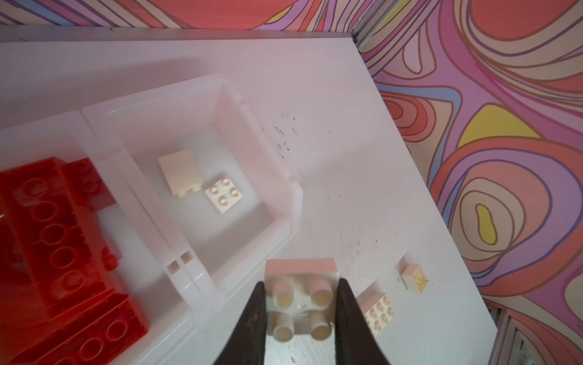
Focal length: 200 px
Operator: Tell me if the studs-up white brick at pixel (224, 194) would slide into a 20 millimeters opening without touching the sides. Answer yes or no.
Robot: no
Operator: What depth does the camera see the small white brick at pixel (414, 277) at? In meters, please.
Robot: about 0.342 meters
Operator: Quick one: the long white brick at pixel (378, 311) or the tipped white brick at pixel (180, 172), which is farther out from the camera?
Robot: the long white brick
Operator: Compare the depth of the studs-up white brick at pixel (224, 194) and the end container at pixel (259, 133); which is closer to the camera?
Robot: the end container
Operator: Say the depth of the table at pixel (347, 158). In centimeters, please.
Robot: about 37.3 centimeters
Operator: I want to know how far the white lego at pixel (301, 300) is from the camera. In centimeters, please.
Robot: about 8.6 centimeters
